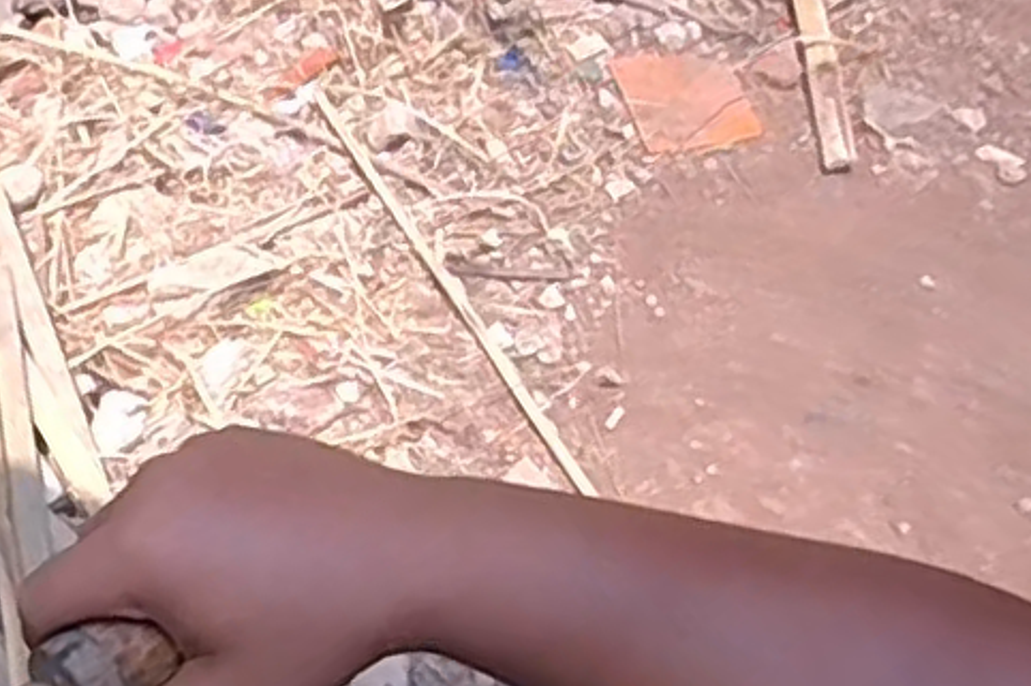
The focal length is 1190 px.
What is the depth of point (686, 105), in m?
1.256
